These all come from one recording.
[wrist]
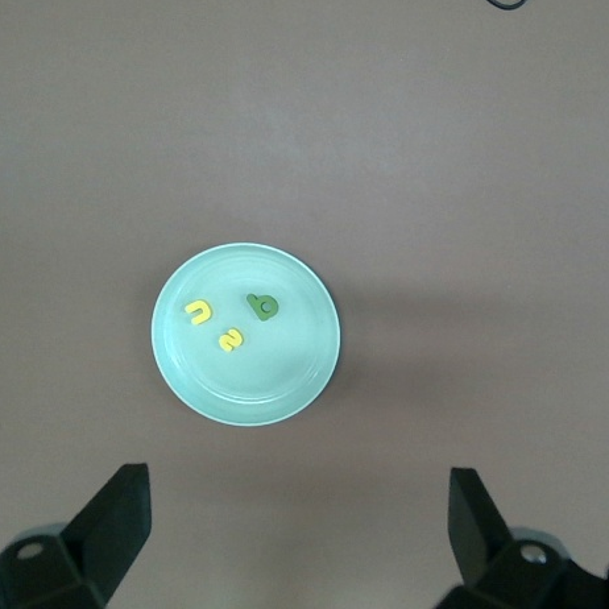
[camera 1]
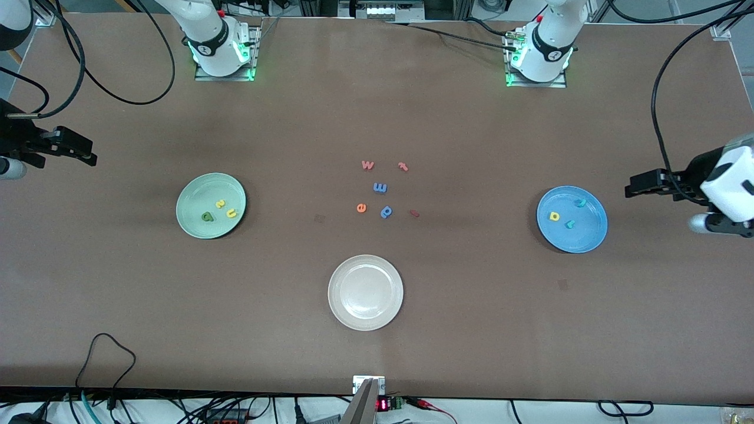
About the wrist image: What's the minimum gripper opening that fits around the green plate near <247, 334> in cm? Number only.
20.0
